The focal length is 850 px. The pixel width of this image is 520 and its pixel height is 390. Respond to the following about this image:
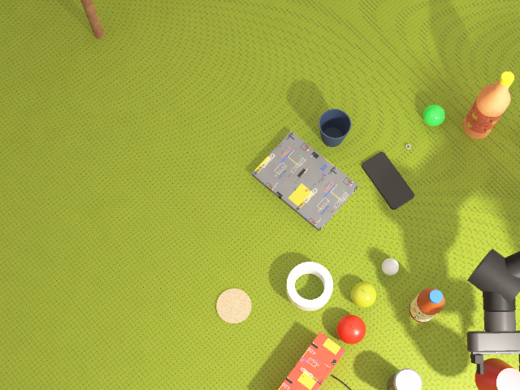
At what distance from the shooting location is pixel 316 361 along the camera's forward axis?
6.650ft

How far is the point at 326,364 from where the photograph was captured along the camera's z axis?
6.642ft

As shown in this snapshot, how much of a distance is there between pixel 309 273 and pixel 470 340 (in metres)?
0.462

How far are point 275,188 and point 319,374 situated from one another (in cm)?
48.9

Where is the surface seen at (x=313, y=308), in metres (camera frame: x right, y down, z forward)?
(0.131, 0.279, 2.096)

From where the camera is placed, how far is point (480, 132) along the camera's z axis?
2.224 meters

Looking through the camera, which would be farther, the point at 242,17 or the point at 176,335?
the point at 242,17

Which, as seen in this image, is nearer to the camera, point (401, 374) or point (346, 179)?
point (401, 374)

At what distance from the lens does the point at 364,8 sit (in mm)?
2384

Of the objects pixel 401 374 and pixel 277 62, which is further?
pixel 277 62

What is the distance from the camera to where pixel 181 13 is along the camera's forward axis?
2.380 meters

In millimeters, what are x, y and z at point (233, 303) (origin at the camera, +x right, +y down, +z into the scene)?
(-66, 271, 2131)

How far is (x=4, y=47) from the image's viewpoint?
2350 mm

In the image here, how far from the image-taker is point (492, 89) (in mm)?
2056

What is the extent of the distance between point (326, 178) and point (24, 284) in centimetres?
81.4

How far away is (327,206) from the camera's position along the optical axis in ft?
7.189

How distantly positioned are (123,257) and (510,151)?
1052 mm
